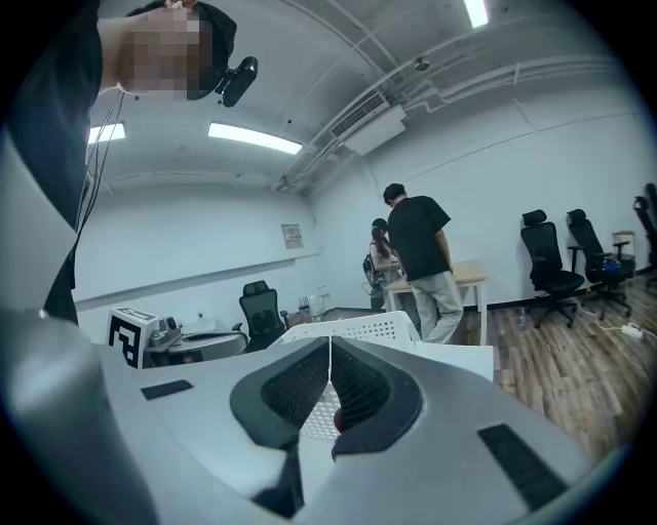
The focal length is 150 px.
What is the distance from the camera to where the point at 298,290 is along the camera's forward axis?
3.243m

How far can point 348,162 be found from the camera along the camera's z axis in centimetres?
278.4

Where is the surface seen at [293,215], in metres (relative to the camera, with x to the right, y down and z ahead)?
(-0.821, -1.018, 3.384)

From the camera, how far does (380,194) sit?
2476 mm

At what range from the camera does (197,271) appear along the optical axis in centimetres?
201.6

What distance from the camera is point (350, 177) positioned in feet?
9.272

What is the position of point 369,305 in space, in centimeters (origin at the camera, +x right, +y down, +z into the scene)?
(79.3, 88.9, 301.4)

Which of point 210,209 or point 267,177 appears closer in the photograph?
point 210,209

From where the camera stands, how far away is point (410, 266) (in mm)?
1199

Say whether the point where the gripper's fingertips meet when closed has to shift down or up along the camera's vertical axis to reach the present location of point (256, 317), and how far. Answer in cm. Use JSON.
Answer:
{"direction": "down", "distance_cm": 69.6}

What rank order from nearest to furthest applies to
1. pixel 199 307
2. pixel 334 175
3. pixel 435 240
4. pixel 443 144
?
1. pixel 435 240
2. pixel 443 144
3. pixel 199 307
4. pixel 334 175

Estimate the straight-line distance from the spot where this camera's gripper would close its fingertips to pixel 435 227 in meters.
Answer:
1.278

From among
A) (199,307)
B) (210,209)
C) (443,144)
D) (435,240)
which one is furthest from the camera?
(210,209)

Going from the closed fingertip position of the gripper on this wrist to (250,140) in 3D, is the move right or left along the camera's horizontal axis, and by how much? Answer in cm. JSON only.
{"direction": "left", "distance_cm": 94.2}

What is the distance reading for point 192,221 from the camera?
203.0 cm

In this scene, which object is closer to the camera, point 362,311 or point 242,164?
point 242,164

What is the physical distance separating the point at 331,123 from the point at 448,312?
2.525 metres

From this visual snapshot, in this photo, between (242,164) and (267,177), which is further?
(267,177)

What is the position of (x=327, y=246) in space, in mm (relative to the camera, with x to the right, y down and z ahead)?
(-36, -330, 3556)

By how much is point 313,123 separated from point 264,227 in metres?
2.071

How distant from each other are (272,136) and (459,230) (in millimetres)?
2694

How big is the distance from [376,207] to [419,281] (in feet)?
5.892

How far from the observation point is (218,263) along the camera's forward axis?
7.397ft

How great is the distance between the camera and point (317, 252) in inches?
146.18

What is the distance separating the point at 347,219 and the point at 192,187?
2.966 metres

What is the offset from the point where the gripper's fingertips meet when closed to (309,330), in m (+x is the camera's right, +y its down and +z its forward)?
(-0.058, 0.175, 0.374)

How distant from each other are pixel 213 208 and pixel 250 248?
0.995m
